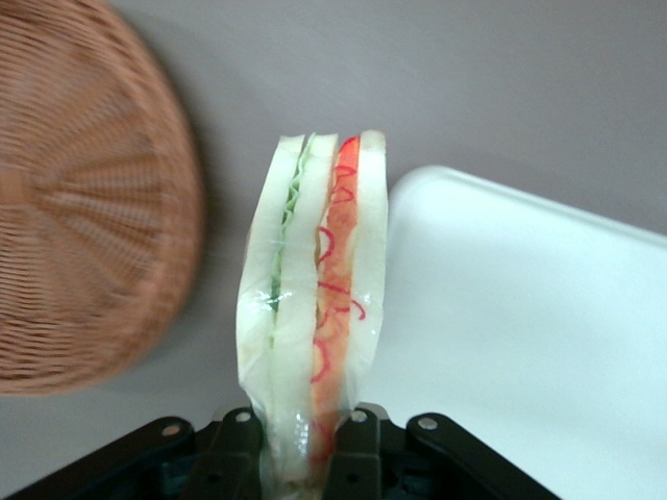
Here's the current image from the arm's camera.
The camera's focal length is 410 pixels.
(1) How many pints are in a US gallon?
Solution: Eight pints
(2) I'd like the distance from the camera to the sandwich located at (313, 302). Give it in mm.
Solution: About 117 mm
(3) which one closer to camera, the spot at (298, 350) or the round reddish-brown wicker basket located at (83, 208)?
Solution: The spot at (298, 350)
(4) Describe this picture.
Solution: A black gripper holds a sandwich in clear wrapping above a grey surface, with a woven basket on the left and a white tray on the right.
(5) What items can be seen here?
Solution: A wrapped sandwich, a round wicker basket, a white tray and a black gripper on a grey surface.
(6) how far away is the spot at (116, 53) from the sandwich located at (313, 302)
Give it in mm.
Solution: About 199 mm
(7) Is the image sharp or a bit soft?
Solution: A bit soft
